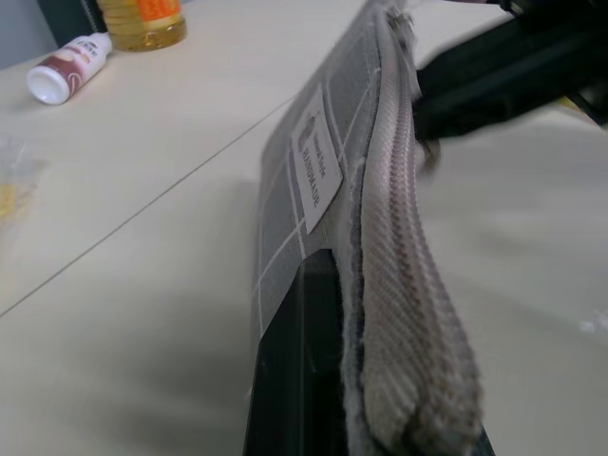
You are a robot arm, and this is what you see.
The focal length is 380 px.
Looking through the camera, the surface at (539, 78) is about 4.4 inches away.
Looking through the camera, the surface at (93, 79) is about 17.9 inches away.
Looking through the camera, the surface at (331, 225) is about 4.0 inches away.
Looking through the camera, the surface at (13, 198) is about 11.0 inches away.
Looking through the camera, the surface at (313, 212) is about 4.5 inches away.
